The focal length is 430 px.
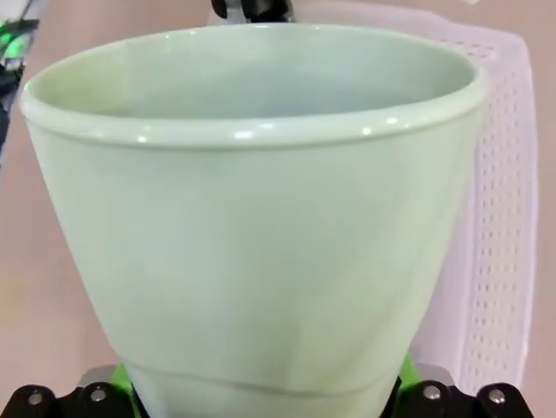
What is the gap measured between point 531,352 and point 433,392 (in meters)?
0.257

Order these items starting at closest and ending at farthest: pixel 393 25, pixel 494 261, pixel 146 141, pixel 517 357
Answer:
pixel 146 141, pixel 517 357, pixel 393 25, pixel 494 261

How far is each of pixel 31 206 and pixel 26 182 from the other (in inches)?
0.88

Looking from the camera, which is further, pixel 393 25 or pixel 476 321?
pixel 476 321

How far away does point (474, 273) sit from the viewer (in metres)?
0.301

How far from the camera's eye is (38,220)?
321 mm

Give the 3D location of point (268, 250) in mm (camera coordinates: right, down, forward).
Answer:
(-1, 6, 58)

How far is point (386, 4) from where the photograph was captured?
1.136 feet

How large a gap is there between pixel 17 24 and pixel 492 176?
0.607m

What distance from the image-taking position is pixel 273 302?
0.064 metres

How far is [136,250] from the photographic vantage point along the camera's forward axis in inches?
2.42

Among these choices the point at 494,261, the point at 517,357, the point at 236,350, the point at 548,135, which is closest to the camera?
the point at 236,350

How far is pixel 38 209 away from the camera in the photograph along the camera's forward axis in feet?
1.060

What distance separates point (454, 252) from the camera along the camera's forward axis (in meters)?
0.305

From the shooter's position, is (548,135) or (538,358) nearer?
(538,358)

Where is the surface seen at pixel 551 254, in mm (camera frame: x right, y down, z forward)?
(222, 38, 303)

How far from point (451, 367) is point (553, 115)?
230mm

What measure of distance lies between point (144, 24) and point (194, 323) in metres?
0.353

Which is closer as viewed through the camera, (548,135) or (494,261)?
(494,261)

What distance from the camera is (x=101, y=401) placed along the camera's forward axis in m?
0.095

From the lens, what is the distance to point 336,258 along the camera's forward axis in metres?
0.061

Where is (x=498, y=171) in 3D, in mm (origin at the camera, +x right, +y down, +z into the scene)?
(157, -25, 283)

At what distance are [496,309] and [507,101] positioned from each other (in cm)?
14.1
